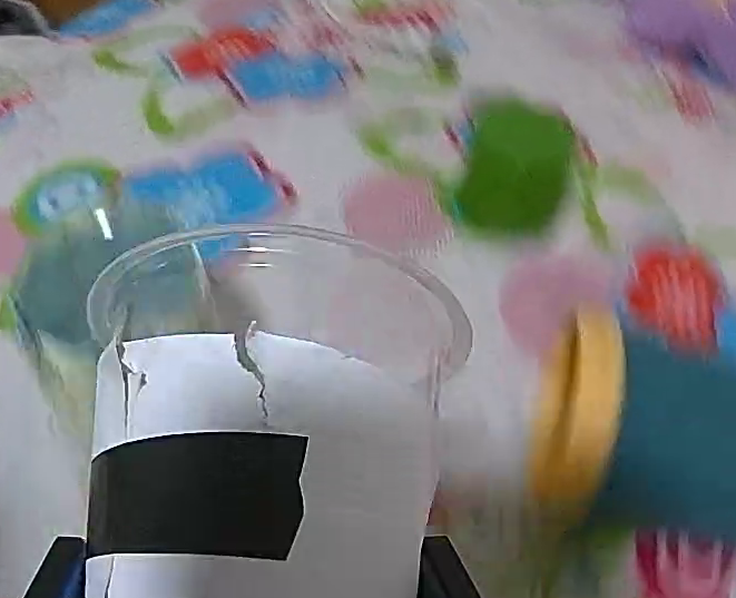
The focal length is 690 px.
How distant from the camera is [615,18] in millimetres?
488

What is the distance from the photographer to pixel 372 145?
34.8cm

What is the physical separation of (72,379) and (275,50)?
0.964 ft

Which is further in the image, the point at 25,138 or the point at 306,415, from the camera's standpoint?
the point at 25,138

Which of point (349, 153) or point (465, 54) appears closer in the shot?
point (349, 153)

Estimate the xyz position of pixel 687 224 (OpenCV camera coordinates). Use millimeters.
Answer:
(167, -42, 329)

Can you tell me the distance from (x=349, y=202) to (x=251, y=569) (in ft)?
0.81

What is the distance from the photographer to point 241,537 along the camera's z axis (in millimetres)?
88

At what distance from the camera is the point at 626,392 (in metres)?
0.19

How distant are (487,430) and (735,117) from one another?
32.0 centimetres

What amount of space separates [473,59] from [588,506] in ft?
1.01

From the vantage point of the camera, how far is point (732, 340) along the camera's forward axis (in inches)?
11.10

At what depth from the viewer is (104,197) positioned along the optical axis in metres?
0.32

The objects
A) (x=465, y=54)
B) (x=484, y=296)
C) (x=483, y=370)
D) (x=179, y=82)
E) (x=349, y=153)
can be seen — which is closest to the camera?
(x=483, y=370)

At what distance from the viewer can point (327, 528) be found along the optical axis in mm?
91

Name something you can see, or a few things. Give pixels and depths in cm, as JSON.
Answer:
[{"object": "cup", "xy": [256, 542], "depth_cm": 8.8}]

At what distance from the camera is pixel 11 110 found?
366 mm

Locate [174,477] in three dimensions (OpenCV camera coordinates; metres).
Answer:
(-0.027, 0.025, 0.092)
